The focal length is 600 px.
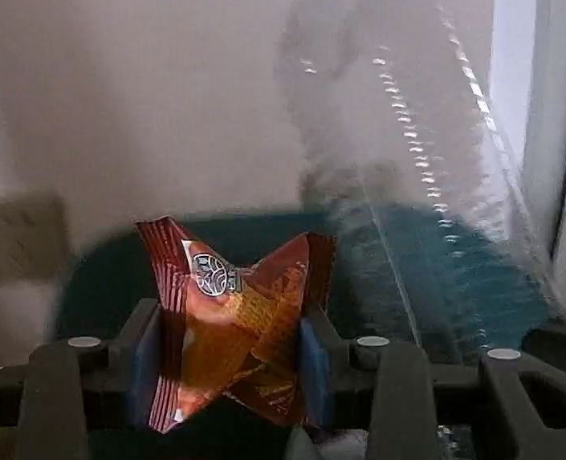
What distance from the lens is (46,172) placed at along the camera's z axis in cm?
44.5

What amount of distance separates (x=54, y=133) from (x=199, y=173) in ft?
0.40

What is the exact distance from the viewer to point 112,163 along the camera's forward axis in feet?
1.50

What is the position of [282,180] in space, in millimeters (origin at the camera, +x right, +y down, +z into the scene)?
(-1, -42, 500)

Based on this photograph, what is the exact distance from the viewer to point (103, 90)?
0.43 metres

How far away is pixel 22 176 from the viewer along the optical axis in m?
0.44

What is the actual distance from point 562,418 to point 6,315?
0.50 metres

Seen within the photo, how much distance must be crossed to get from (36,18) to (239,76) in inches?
6.43

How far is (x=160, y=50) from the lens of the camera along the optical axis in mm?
427

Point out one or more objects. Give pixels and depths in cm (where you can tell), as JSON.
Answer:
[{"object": "wall socket", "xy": [18, 234], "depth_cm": 46.1}, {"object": "bin", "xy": [107, 286]}, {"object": "crumpled orange-brown snack wrapper", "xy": [235, 326], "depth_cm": 12.1}, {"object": "clear package", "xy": [402, 133]}]

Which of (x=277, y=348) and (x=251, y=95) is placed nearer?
(x=277, y=348)

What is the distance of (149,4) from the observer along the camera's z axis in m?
0.41

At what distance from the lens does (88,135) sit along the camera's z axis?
44.1 centimetres

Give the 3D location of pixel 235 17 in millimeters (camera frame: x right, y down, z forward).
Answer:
(-35, -161, 430)

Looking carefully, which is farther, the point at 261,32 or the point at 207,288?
the point at 261,32

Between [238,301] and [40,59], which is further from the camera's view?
[40,59]

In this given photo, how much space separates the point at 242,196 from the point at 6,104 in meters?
0.21

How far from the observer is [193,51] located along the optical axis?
0.43 meters
